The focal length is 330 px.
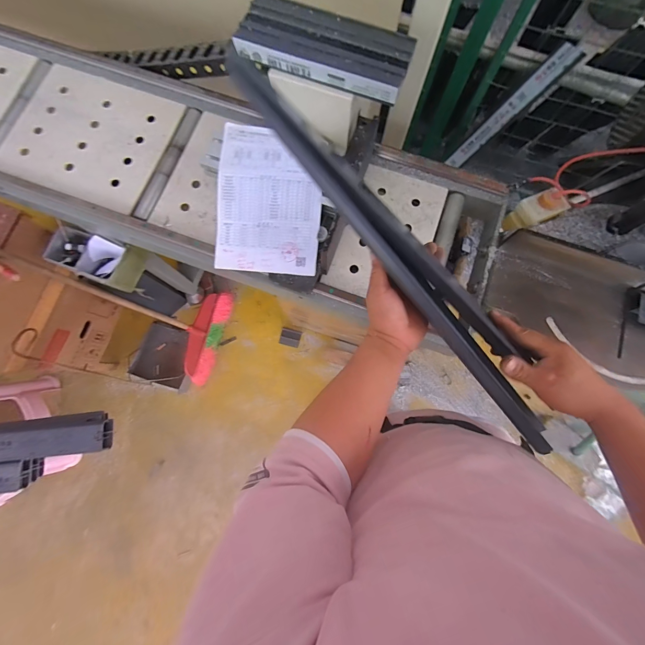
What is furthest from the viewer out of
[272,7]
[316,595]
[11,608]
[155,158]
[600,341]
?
[11,608]

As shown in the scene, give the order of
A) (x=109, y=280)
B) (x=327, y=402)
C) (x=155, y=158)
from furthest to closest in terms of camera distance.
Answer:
(x=109, y=280), (x=155, y=158), (x=327, y=402)

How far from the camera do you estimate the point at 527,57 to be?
936 mm

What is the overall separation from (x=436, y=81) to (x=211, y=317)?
47.69 inches

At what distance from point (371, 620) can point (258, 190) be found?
2.111 feet

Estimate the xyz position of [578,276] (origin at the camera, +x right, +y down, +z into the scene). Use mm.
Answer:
(516, -92, 647)

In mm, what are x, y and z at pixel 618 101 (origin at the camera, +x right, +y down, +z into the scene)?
(893, -668, 959)

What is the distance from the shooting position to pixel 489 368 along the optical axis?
417mm

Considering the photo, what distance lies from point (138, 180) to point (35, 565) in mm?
1545

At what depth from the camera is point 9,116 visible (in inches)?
30.00

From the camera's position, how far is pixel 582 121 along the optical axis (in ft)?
3.58

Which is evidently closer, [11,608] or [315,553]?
[315,553]

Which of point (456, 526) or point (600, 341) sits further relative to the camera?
point (600, 341)

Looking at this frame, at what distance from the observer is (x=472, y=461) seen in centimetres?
34.2

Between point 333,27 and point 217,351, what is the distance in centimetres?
119.8

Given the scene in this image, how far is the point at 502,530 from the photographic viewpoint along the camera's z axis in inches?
9.68

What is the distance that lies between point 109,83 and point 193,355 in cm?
89.8

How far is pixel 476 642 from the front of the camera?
0.16m

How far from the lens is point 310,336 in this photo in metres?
1.46

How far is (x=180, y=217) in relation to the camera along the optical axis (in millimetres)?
721

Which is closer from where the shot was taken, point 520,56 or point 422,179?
point 422,179

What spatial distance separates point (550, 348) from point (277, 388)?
1221 mm

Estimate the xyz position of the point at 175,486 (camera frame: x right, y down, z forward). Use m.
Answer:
(-0.613, 0.683, 1.380)
